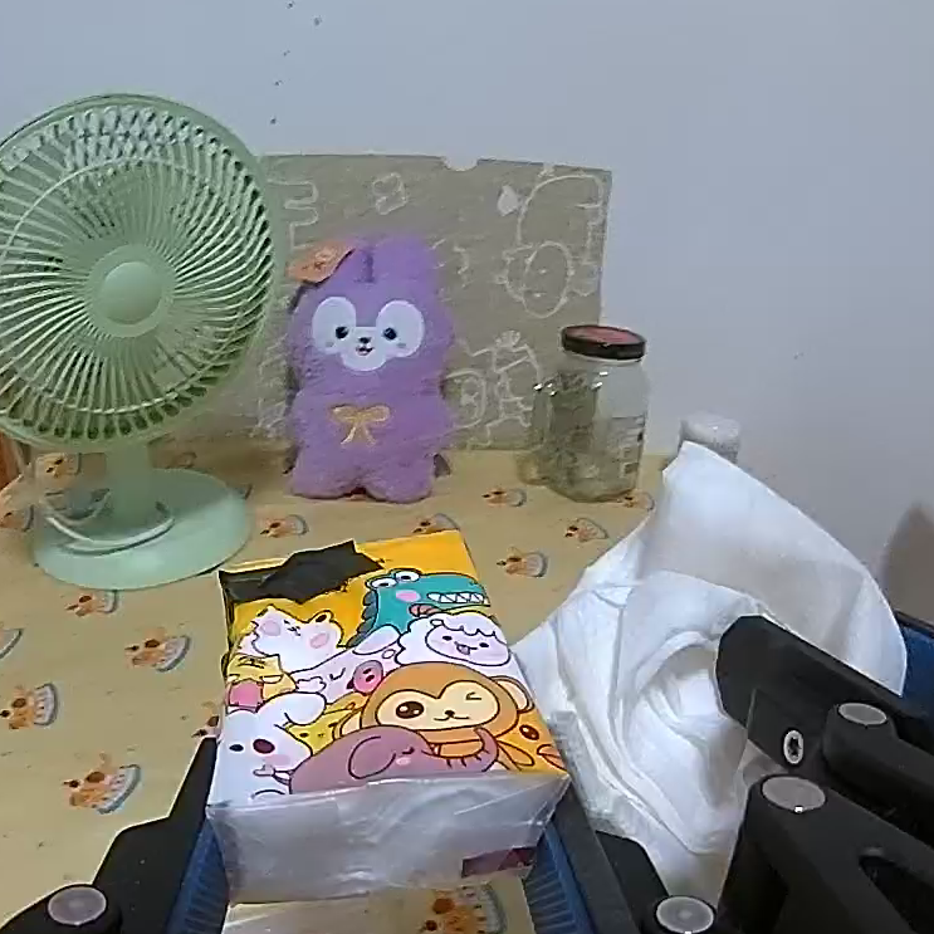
Input: which is narrower irl: the cartoon tissue pack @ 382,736 or the purple plush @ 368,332?
Output: the cartoon tissue pack
Input: what's the camera-frame offset from the white cloth @ 620,668 to the purple plush @ 368,332 (left/right, up/down, forward/back)? No need to be exact.
Output: 5 centimetres to the left; 20 centimetres up; 48 centimetres forward
Input: Compared with the white cloth @ 620,668, is the cartoon tissue pack further right or left in the photo?
Output: left
Input: To get to the purple plush, does the cartoon tissue pack need to travel up or down in the frame?
Output: up
Input: Tell me whether the cartoon tissue pack has to head closer to the camera or farther from the camera to reach the purple plush.
Output: farther
